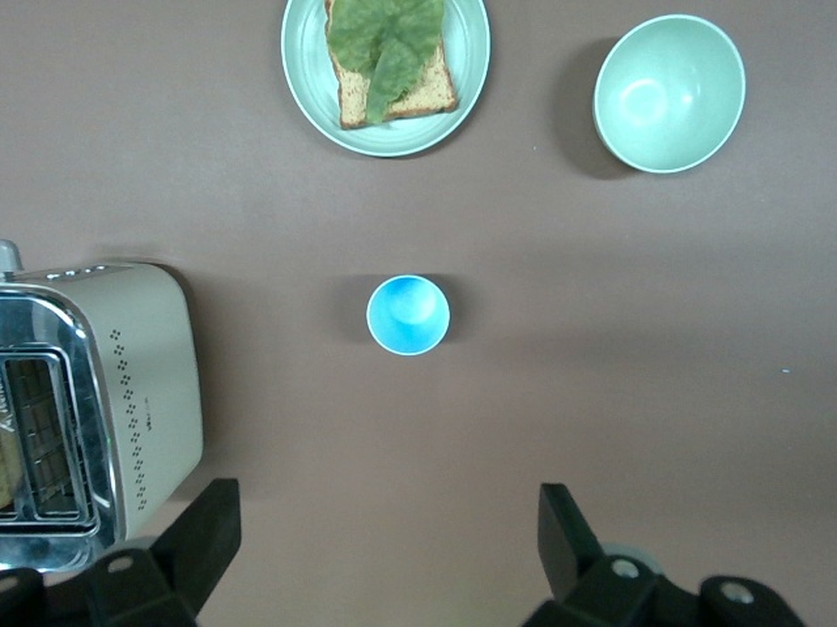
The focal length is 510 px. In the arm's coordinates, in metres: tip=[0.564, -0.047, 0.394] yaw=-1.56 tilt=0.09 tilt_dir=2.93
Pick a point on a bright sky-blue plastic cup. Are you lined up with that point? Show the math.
Bright sky-blue plastic cup: pixel (408, 315)
Spot straight below the gripper: (420, 311)
Error right in the image ≈ -0.013 m
Error up in the image ≈ -0.004 m
Image right, in the arm's axes = (cos(yaw), sin(yaw)) = (cos(-1.56), sin(-1.56)) = (0.011, -1.000)
Image up, in the arm's axes = (-sin(yaw), cos(yaw)) = (1.000, 0.011)
Move = error right × image right + error up × image up = -0.013 × (0.011, -1.000) + (-0.004) × (1.000, 0.011) = (-0.004, 0.013) m
Goal = tip + move = (0.564, -0.047) + (-0.004, 0.013) = (0.560, -0.034) m
Distance to move = √((-0.004)² + 0.013²) = 0.014 m
Lined up (within 0.02 m)? 0.014 < 0.02, so yes
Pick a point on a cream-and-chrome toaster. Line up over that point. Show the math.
Cream-and-chrome toaster: pixel (86, 405)
Spot straight below the gripper: (420, 311)
Error right in the image ≈ -0.263 m
Error up in the image ≈ -0.043 m
Image right, in the arm's axes = (cos(yaw), sin(yaw)) = (cos(-1.56), sin(-1.56)) = (0.011, -1.000)
Image up, in the arm's axes = (-sin(yaw), cos(yaw)) = (1.000, 0.011)
Move = error right × image right + error up × image up = -0.263 × (0.011, -1.000) + (-0.043) × (1.000, 0.011) = (-0.046, 0.263) m
Goal = tip + move = (0.564, -0.047) + (-0.046, 0.263) = (0.518, 0.216) m
Distance to move = √((-0.046)² + 0.263²) = 0.267 m
Lined up to begin with (within 0.02 m)? 0.267 ≥ 0.02, so no
